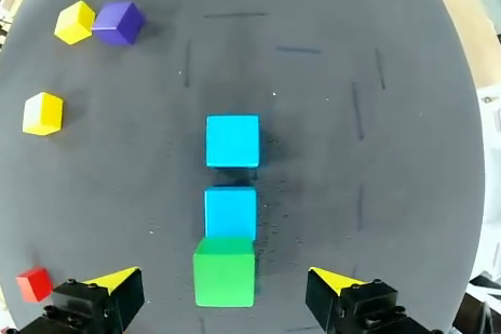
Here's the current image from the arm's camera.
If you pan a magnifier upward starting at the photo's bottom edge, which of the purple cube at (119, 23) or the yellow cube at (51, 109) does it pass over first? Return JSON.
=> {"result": "the yellow cube"}
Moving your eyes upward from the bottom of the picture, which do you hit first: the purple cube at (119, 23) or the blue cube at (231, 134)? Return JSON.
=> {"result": "the blue cube"}
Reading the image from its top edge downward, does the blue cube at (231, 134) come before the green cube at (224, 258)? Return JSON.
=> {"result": "yes"}
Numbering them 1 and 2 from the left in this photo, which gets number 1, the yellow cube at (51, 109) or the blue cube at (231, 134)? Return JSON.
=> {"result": "the yellow cube"}
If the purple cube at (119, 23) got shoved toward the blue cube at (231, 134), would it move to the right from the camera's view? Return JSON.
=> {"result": "yes"}
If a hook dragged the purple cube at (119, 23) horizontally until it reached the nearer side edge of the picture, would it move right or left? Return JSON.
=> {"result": "left"}
